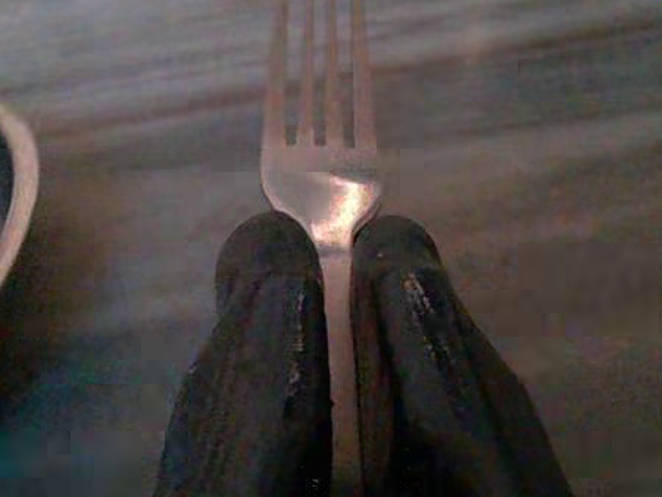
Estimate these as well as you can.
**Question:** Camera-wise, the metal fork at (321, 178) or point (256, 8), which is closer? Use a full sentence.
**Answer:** Out of the metal fork at (321, 178) and point (256, 8), closest to the camera is the metal fork at (321, 178).

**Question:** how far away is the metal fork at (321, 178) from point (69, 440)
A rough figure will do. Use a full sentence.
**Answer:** The distance from point (69, 440) to the metal fork at (321, 178) is 7 centimeters.

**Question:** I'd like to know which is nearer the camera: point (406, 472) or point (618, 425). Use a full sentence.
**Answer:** Point (406, 472) and point (618, 425) differ in depth, and the closer of them is point (406, 472).

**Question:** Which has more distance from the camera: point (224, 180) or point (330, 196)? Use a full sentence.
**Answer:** Between point (330, 196) and point (224, 180), the object deeper in the scene is point (224, 180).

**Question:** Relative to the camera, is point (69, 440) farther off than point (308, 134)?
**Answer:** No.

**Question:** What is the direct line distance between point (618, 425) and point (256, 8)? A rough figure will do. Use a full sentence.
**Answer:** Measured point to point, point (618, 425) and point (256, 8) are 19 centimeters apart.

